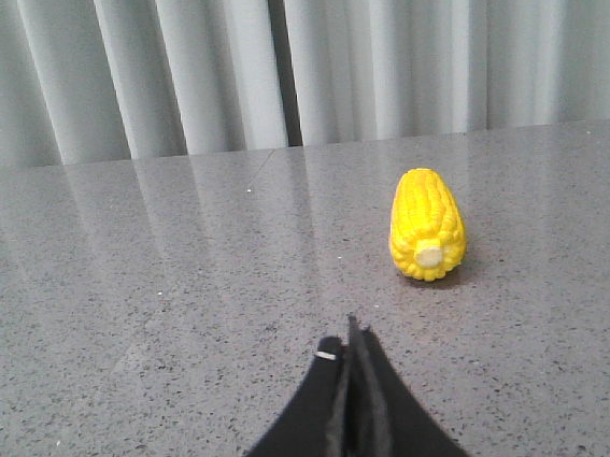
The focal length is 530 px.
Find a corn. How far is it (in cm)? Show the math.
Position in the image: (427, 225)
Opposite edges: (391, 224), (464, 224)
Apparent span = 464 - 391 = 73 px
Physical span ~ 4.9 cm
Distance from the camera = focal length * physical span / apparent span = 530 * 4.9 / 73 = 35.6 cm
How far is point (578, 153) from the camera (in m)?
0.603
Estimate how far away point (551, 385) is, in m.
0.251
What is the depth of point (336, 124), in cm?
78.7
